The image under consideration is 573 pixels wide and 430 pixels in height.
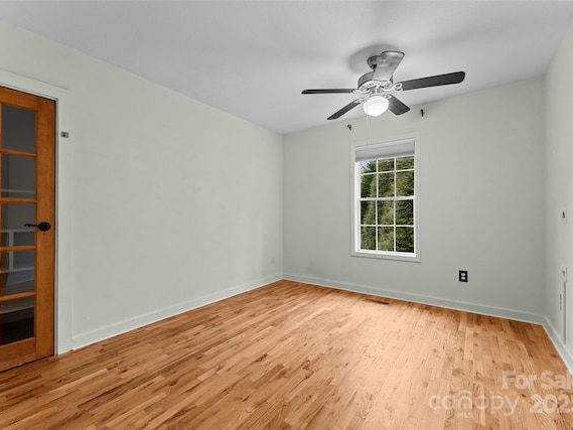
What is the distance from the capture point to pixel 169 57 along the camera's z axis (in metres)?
2.63

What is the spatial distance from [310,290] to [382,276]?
109cm

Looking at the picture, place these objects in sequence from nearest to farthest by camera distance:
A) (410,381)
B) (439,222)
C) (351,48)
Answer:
(410,381)
(351,48)
(439,222)

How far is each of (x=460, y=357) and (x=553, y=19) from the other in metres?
2.71

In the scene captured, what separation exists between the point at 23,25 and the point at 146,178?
1488 mm

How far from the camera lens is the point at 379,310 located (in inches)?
136

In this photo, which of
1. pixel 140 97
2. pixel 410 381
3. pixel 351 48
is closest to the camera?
pixel 410 381

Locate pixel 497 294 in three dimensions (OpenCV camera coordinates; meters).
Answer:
(2.45, 0.92, 3.26)

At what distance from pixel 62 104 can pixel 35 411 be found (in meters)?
2.31

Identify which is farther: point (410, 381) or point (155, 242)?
point (155, 242)

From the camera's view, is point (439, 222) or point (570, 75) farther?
point (439, 222)

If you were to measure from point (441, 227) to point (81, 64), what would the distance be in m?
4.30

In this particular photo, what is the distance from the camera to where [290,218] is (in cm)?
503

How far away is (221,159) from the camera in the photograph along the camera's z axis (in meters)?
3.93

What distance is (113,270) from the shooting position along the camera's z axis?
2.75 meters

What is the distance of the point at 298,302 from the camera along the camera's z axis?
3.76 meters

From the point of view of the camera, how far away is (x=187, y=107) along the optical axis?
3.46 m

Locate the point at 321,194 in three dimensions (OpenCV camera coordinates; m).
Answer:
(0.59, -0.34, 4.68)

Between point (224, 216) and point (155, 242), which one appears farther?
point (224, 216)

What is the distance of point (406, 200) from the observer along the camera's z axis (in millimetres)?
4217

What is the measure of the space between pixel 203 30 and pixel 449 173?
10.4ft

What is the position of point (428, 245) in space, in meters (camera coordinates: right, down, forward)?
(1.87, 0.40, 3.71)

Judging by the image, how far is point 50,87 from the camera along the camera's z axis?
2.34 m
